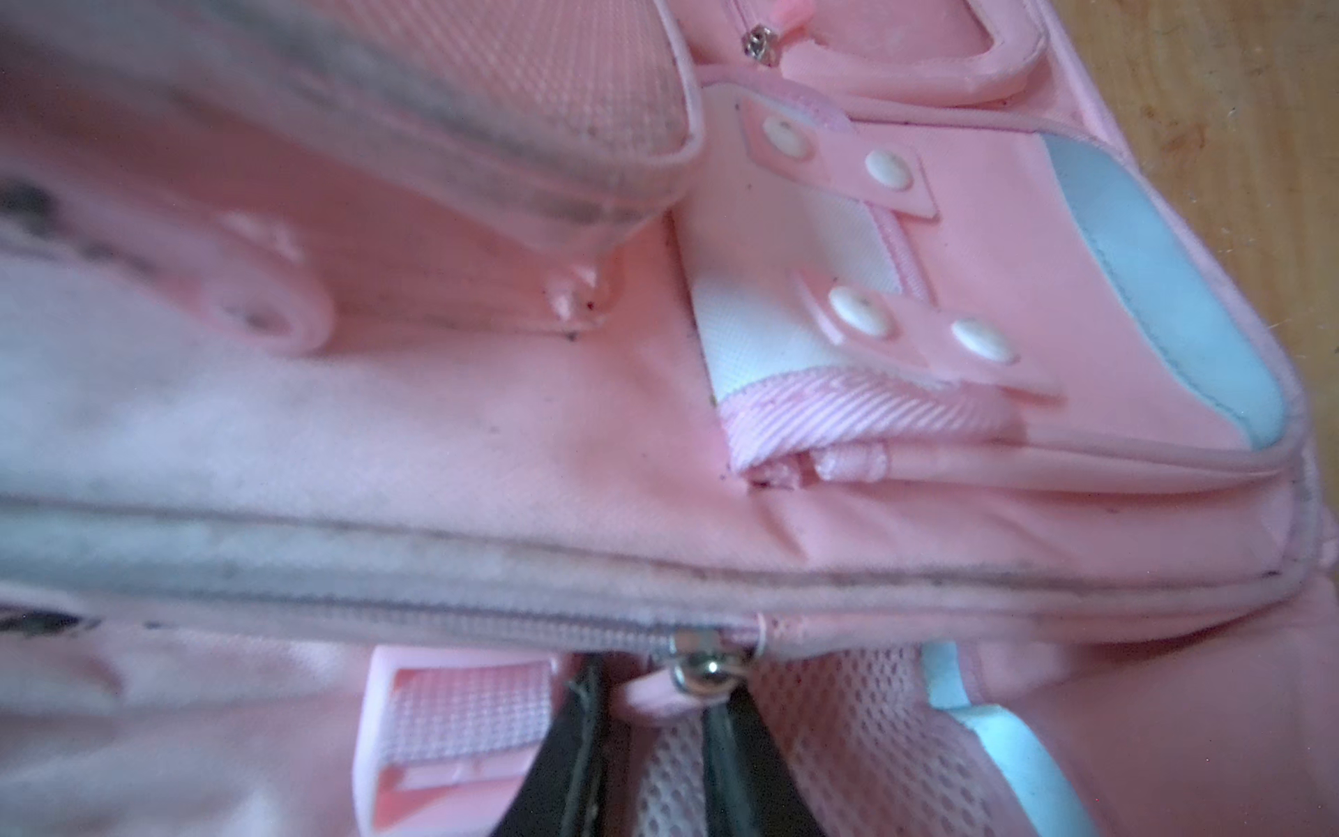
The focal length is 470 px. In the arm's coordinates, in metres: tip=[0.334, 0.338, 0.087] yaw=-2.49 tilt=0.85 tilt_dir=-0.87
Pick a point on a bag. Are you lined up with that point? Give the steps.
Bag: pixel (909, 469)
Where the gripper would land if lowered vertically: (649, 672)
Gap right in the picture ≈ 0.049 m
Gap up in the picture ≈ 0.033 m
Picture right, in the arm's axes = (cos(yaw), sin(yaw)) = (cos(-2.49), sin(-2.49)) = (-0.795, -0.606)
Picture up, in the arm's axes = (-sin(yaw), cos(yaw)) = (0.606, -0.795)
Move = gap right · picture right + gap up · picture up = 0.049 · (-0.795, -0.606) + 0.033 · (0.606, -0.795) = (-0.019, -0.056) m
Goal = tip + move = (0.334, 0.338) + (-0.019, -0.056) = (0.315, 0.282) m
Distance to move = √((-0.019)² + (-0.056)²) = 0.059 m
Lined up (within 0.02 m)? 0.059 ≥ 0.02, so no
